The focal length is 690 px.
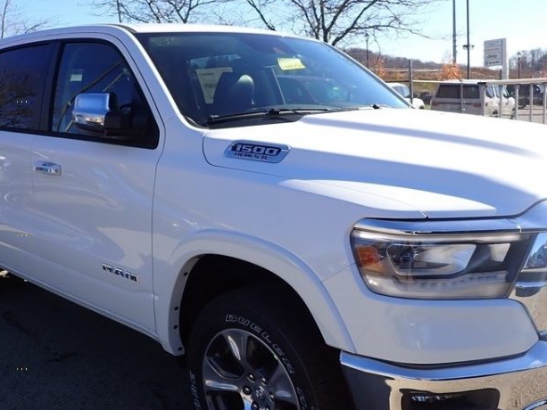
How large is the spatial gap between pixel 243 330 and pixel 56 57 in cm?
231

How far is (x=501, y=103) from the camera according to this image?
1314cm

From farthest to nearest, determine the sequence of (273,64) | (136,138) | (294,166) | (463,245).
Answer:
(273,64) → (136,138) → (294,166) → (463,245)

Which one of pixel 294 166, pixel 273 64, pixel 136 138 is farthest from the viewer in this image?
pixel 273 64

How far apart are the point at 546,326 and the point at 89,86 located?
270 cm

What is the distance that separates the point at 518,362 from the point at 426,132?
1.17 m

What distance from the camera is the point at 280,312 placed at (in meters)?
2.62

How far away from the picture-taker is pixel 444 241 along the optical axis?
2.23 m

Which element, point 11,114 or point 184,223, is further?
point 11,114

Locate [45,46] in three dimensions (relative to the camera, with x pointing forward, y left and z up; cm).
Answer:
(433, 143, 99)

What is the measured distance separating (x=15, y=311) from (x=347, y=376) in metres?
3.72

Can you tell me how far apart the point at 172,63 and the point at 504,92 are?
1095cm

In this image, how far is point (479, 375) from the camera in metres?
2.23

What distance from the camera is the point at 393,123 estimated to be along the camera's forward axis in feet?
10.8

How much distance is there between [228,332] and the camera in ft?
9.34

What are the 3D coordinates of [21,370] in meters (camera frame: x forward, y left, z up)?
(4.16, 1.55, -1.02)

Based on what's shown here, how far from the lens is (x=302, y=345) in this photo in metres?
2.52

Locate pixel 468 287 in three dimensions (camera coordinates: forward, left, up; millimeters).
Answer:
(2251, -643, -272)

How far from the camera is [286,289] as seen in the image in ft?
8.87

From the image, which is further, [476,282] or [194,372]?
[194,372]

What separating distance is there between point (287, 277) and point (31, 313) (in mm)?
3401

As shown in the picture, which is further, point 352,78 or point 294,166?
point 352,78

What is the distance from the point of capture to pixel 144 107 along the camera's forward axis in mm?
3374
